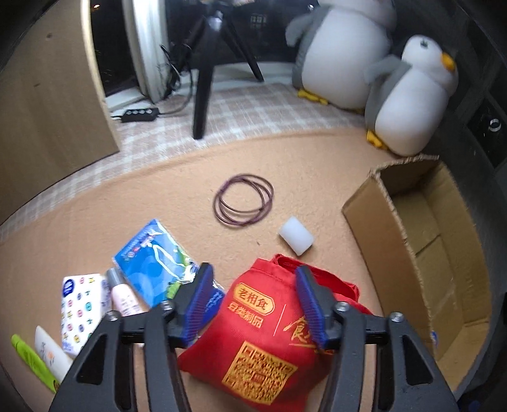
Q: If the pink tube tows the white cylinder at column 296, row 239 behind it, which way is the pair heading in the image, left or right?
A: left
Q: After rotating the photo 90 degrees clockwise, is the blue packet at column 155, row 263 higher or lower than the white cylinder at column 296, row 239?
A: higher
